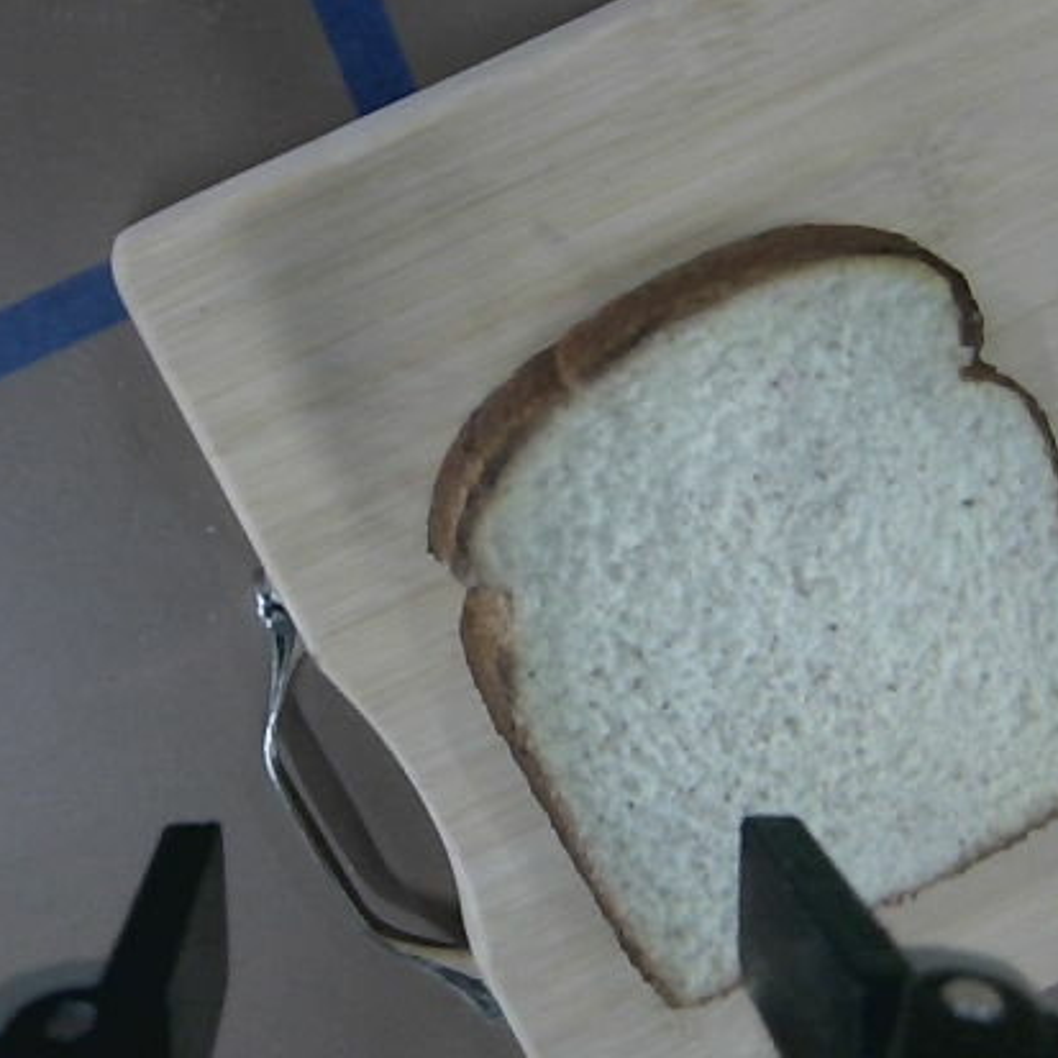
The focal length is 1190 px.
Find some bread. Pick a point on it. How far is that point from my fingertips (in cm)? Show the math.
Where the fingertips would meet: pixel (477, 872), depth ≈ 16.0 cm
Bread: pixel (756, 539), depth ≈ 19.6 cm
Forward = object depth − fingertip depth = 19.6 − 16.0 = 3.6 cm
Right of the fingertips ≈ 4.9 cm
Down from the fingertips ≈ -4.2 cm
Distance = √(forward² + right² + down²) = √(3.6² + 4.9² + (-4.2)²) = 7.4 cm
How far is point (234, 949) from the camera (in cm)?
24.5
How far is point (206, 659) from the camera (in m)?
0.218
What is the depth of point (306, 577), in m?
0.198
